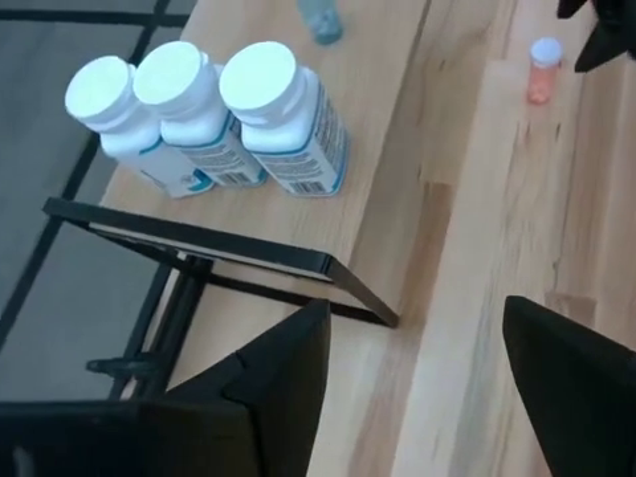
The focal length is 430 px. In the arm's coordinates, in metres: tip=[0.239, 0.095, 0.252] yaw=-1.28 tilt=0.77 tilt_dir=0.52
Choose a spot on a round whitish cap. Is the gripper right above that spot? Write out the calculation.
Round whitish cap: pixel (100, 100)
Spot straight below the gripper: (461, 390)
Error right in the picture ≈ -0.161 m
Error up in the picture ≈ 0.128 m
Picture right, in the arm's axes = (cos(yaw), sin(yaw)) = (cos(-1.28), sin(-1.28)) = (0.287, -0.958)
Picture up, in the arm's axes = (-sin(yaw), cos(yaw)) = (0.958, 0.287)
Move = error right × picture right + error up × picture up = -0.161 × (0.287, -0.958) + 0.128 × (0.958, 0.287) = (0.076, 0.191) m
Target = tip + move = (0.239, 0.095) + (0.076, 0.191) = (0.315, 0.286) m
Distance to move = √(0.076² + 0.191²) = 0.206 m
Lined up (within 0.02 m)? 0.206 ≥ 0.02, so no
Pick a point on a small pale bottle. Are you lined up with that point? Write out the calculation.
Small pale bottle: pixel (547, 51)
Spot straight below the gripper: (461, 390)
Error right in the picture ≈ 0.097 m
Error up in the picture ≈ 0.266 m
Picture right, in the arm's axes = (cos(yaw), sin(yaw)) = (cos(-1.28), sin(-1.28)) = (0.287, -0.958)
Picture up, in the arm's axes = (-sin(yaw), cos(yaw)) = (0.958, 0.287)
Move = error right × picture right + error up × picture up = 0.097 × (0.287, -0.958) + 0.266 × (0.958, 0.287) = (0.283, -0.017) m
Target = tip + move = (0.239, 0.095) + (0.283, -0.017) = (0.522, 0.078) m
Distance to move = √(0.283² + (-0.017)²) = 0.284 m
Lined up (within 0.02 m)? 0.284 ≥ 0.02, so no
